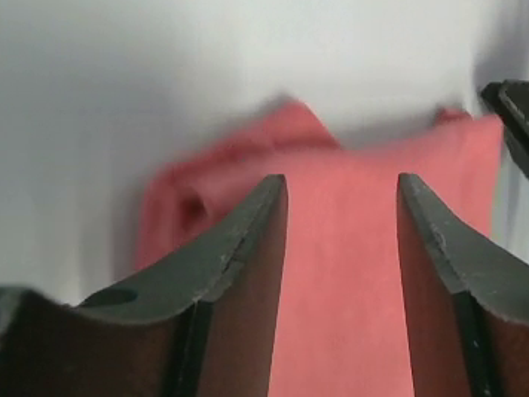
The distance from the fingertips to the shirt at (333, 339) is 86 mm.
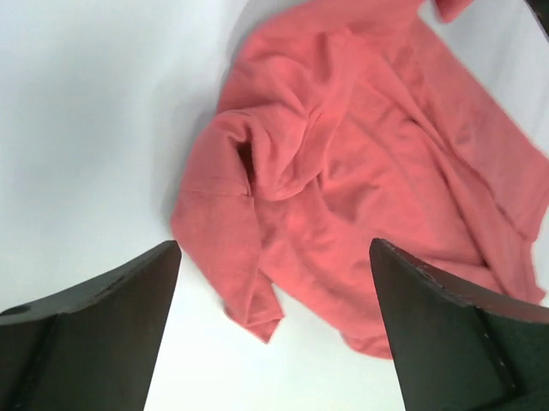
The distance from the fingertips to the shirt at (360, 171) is 185 mm.
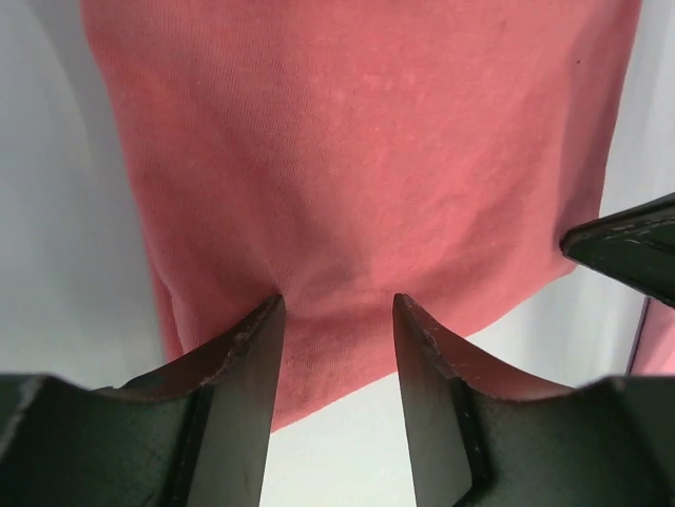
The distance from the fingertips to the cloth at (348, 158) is 51 mm.
